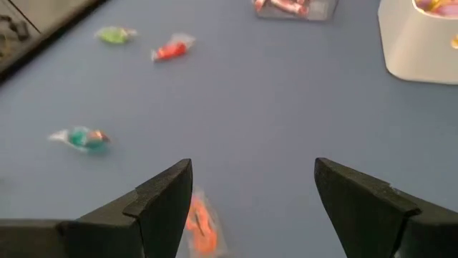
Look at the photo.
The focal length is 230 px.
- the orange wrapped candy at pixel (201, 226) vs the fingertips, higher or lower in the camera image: Lower
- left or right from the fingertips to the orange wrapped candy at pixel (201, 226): Left
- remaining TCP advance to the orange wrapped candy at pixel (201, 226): 0.059 m
